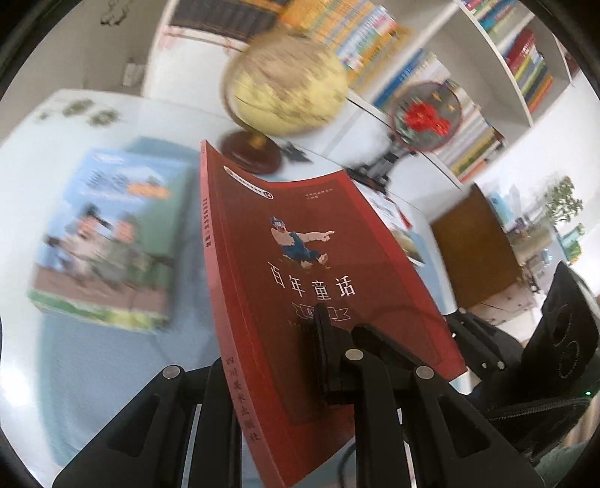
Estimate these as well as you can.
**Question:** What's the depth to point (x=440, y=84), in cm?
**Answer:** 34.3 cm

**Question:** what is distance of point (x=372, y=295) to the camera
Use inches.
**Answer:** 5.7 in

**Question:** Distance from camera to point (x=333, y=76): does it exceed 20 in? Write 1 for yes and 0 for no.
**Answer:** 0

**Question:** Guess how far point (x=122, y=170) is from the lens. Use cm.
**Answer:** 23.0 cm

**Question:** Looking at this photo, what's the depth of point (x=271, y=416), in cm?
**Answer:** 6.0 cm

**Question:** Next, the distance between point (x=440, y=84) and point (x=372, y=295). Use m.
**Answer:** 0.526 m

